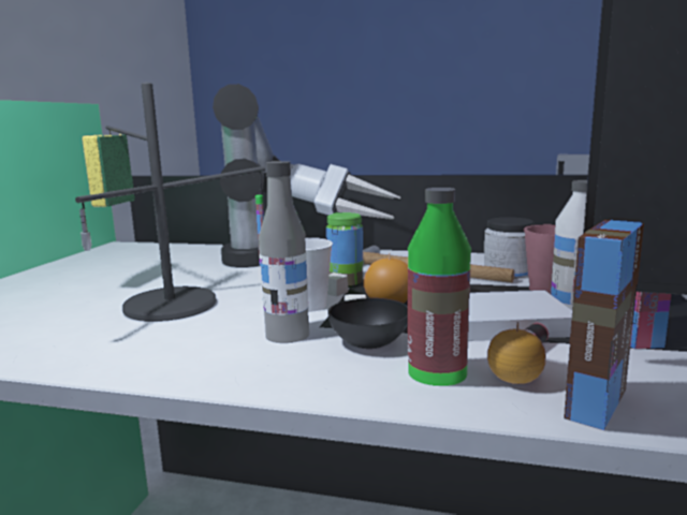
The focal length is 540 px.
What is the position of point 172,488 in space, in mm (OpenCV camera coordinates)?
(-500, 675, 1584)

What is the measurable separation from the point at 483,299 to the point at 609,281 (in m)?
0.31

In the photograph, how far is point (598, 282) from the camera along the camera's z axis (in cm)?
46.7

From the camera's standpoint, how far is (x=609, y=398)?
0.49 m

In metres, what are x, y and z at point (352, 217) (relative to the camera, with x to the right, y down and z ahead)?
(0.015, -0.067, 0.908)

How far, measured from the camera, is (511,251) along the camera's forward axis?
37.30 inches

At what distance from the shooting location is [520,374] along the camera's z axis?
558mm

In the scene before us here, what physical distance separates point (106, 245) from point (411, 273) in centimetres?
100.5

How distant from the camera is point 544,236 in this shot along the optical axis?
2.753 feet

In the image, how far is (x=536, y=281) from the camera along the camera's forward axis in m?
0.88

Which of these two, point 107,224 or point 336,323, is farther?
point 107,224

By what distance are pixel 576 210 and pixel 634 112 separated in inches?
8.98

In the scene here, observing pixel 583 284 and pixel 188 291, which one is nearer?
pixel 583 284

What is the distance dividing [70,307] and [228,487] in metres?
0.93

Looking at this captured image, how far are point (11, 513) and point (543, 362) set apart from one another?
3.622 feet

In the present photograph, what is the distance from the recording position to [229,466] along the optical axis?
1595mm

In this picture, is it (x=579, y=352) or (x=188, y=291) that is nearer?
(x=579, y=352)

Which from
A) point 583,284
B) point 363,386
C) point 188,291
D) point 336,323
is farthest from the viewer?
point 188,291

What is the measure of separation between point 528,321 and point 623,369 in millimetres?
169

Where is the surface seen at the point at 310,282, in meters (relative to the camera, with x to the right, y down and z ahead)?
(-0.049, 0.037, 0.804)

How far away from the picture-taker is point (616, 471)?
1.559 ft

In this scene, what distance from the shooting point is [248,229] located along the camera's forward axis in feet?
3.57

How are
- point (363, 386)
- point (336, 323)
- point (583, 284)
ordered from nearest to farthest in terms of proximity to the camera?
point (583, 284) → point (363, 386) → point (336, 323)
